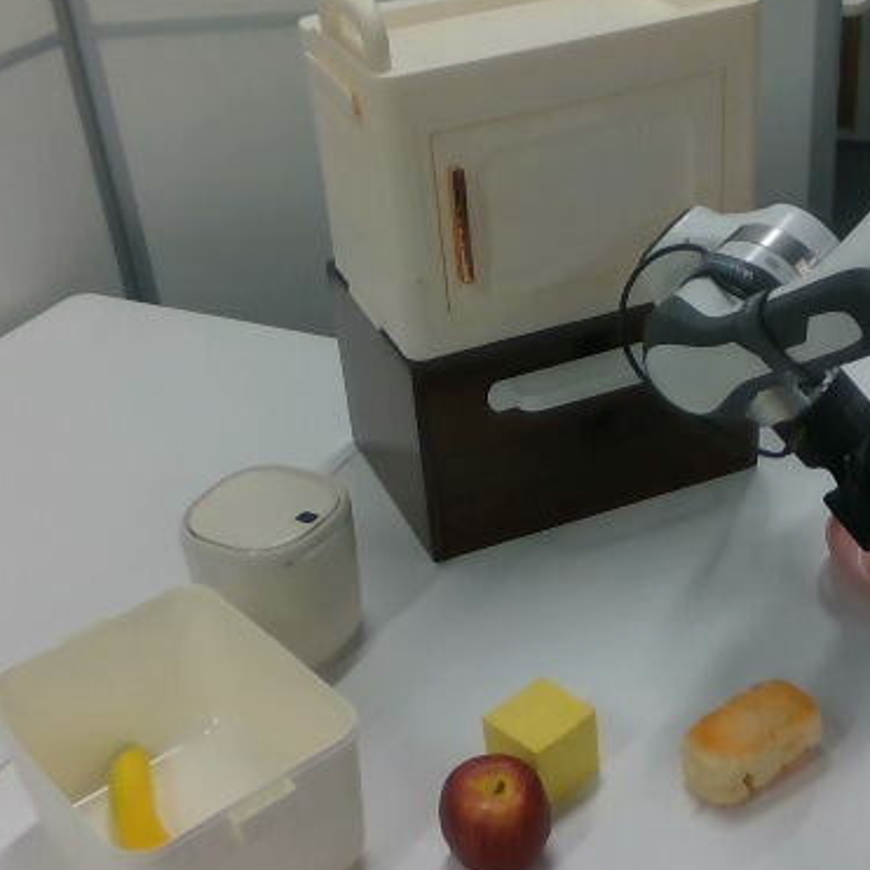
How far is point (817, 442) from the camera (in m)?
1.163
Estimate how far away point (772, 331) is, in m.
0.949
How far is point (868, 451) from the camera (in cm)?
119.3
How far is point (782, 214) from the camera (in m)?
1.065
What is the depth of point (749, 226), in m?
1.073
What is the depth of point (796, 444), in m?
1.177
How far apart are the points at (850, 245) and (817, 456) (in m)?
0.307
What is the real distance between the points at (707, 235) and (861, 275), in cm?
23.9
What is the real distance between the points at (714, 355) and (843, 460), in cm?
21.9
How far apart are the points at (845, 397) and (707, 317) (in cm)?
20.6
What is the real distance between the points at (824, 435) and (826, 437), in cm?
0.3
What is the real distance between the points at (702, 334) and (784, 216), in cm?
13.0
